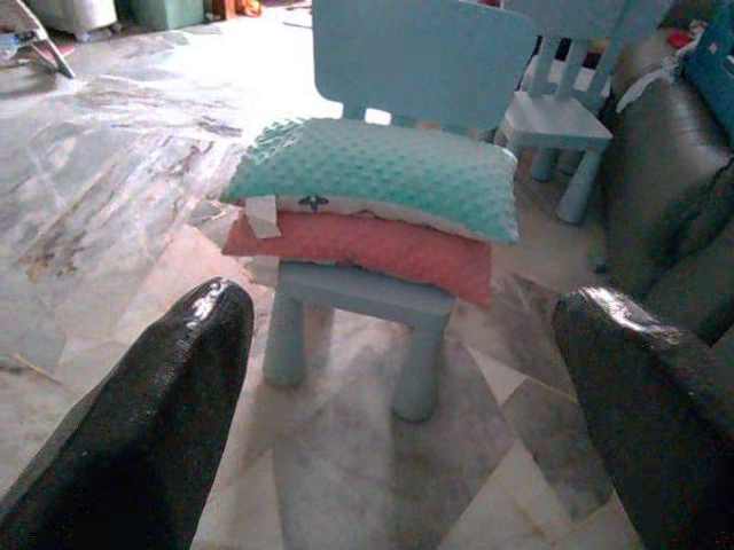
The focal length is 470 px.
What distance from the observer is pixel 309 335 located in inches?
41.95

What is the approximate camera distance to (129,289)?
1.114 meters

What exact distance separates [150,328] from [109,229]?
1367mm

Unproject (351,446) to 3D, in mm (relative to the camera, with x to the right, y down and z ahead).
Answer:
(-33, 333, 890)

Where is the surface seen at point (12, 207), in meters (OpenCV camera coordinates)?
(-0.992, -0.181, 1.286)

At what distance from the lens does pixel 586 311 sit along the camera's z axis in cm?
8.9

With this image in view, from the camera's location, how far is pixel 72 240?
1.219 metres

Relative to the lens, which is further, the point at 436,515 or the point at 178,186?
the point at 178,186

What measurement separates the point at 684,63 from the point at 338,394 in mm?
1288

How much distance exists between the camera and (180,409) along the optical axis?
0.219 feet

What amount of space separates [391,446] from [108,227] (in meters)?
0.959

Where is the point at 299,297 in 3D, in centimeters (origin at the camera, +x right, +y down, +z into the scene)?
(-11.5, 4.1, 77.6)

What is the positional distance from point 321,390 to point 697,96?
3.757 feet

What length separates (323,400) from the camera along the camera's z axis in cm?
95.1

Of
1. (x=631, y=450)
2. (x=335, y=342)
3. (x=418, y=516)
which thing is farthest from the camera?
(x=335, y=342)

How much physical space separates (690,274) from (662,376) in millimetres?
983

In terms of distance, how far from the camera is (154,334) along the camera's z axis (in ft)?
0.240

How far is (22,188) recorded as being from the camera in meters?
1.353

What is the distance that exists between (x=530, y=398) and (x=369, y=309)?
1.562ft

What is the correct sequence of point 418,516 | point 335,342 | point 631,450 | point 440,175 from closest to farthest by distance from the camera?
point 631,450 → point 440,175 → point 418,516 → point 335,342

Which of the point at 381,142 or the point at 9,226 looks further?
the point at 9,226

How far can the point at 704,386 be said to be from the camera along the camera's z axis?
0.064 metres

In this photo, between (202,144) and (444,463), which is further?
(202,144)
